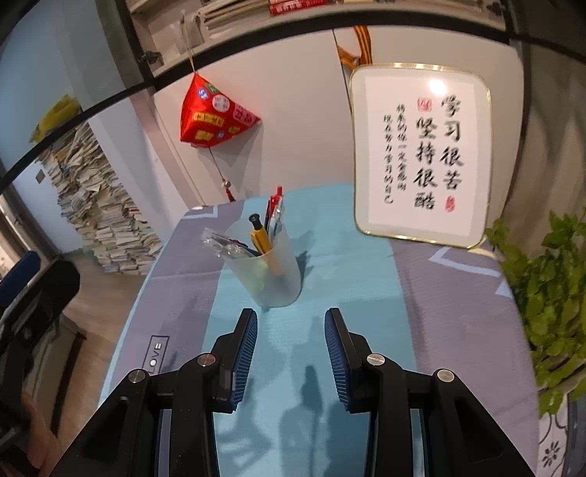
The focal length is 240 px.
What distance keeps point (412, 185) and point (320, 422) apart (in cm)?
29.6

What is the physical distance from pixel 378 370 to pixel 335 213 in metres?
0.33

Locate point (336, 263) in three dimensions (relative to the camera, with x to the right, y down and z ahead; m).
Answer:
(0.058, 0.034, 0.313)

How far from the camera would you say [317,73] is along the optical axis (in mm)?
463

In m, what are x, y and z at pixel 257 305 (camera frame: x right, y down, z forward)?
(-0.046, 0.086, 0.297)

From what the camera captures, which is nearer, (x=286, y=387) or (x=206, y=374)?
(x=206, y=374)

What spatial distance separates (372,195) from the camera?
313 mm

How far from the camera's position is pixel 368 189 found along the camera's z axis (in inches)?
12.31

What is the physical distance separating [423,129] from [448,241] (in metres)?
0.15

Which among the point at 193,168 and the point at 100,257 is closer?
the point at 193,168

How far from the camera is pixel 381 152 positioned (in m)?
0.29

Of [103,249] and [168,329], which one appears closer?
[168,329]

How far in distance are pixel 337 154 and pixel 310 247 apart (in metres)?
0.37

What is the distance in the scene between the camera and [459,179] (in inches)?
9.68

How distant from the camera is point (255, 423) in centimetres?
18.6

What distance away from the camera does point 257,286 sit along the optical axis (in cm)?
25.9

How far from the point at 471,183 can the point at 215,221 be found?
1.480 feet

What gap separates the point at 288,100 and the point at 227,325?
515 mm

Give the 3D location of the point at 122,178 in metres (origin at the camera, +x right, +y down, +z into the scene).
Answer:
(-0.593, -0.219, 0.659)

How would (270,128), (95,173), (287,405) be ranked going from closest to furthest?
(287,405), (270,128), (95,173)

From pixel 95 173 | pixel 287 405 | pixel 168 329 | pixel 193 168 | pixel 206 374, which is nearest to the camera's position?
pixel 206 374

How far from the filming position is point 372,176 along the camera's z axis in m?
0.30

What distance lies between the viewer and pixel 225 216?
46.7cm
